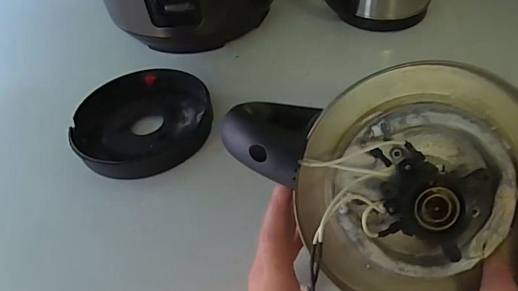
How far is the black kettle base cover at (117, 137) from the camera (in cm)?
44.8
